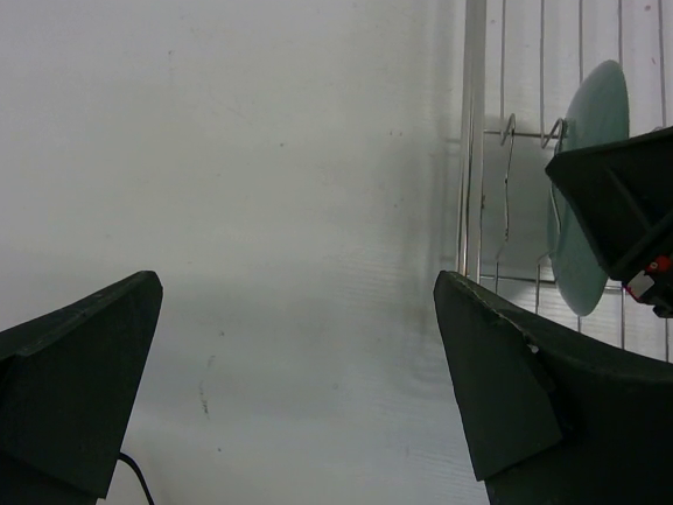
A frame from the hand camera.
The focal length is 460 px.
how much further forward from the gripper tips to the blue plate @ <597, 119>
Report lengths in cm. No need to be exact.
Roughly 9 cm ahead of the tips.
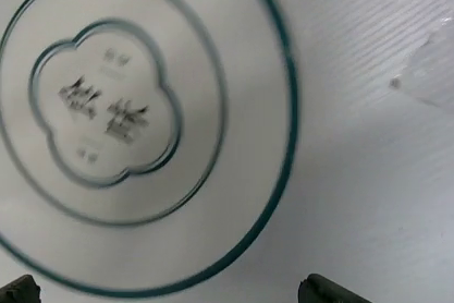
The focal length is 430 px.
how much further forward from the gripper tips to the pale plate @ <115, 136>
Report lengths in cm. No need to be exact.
Roughly 9 cm ahead of the tips.
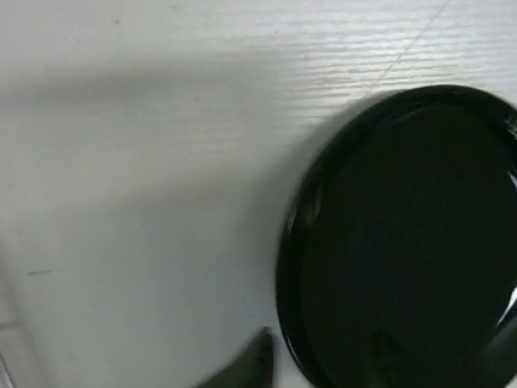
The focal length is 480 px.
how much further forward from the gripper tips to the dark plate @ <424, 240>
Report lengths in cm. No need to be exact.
Roughly 7 cm ahead of the tips.
